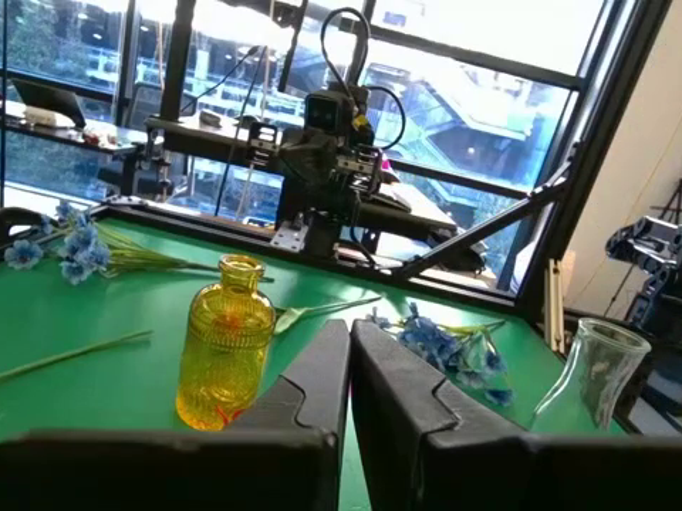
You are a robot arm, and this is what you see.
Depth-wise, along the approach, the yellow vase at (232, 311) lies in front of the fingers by 8.1 inches.
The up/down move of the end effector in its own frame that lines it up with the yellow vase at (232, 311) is 3.7 inches down.
